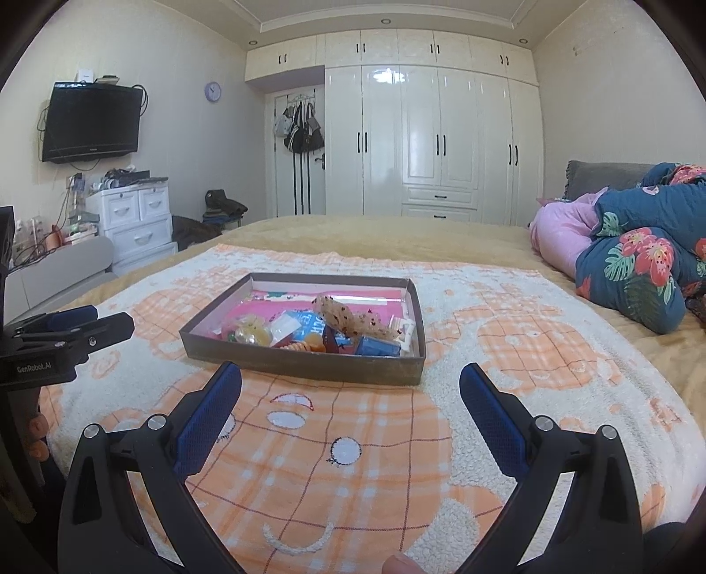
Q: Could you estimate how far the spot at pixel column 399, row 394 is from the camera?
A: Along the camera's viewing axis, the spot at pixel column 399, row 394 is 26.3 cm out.
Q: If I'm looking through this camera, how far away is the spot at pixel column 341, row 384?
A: The spot at pixel column 341, row 384 appears at a camera distance of 28.0 cm.
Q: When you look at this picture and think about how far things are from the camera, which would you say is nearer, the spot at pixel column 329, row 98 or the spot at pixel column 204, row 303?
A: Of the spot at pixel column 329, row 98 and the spot at pixel column 204, row 303, the lower depth value goes to the spot at pixel column 204, row 303.
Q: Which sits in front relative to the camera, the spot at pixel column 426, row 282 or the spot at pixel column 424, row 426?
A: Measured from the camera, the closer of the spot at pixel column 426, row 282 and the spot at pixel column 424, row 426 is the spot at pixel column 424, row 426.
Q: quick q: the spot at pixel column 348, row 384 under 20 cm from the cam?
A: no
